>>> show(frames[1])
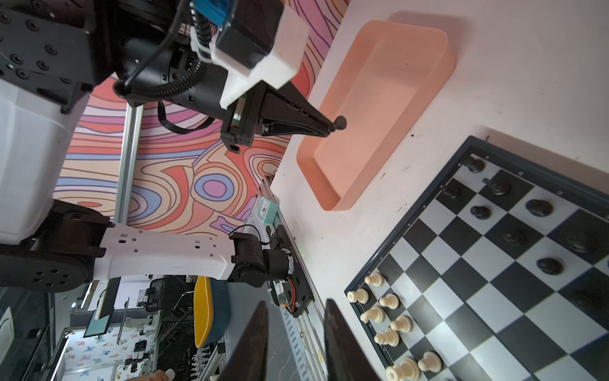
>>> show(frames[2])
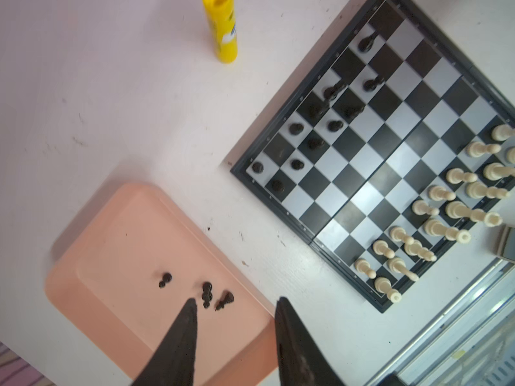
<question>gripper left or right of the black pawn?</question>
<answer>left</answer>
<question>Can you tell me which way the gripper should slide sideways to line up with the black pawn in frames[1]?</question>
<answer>right</answer>
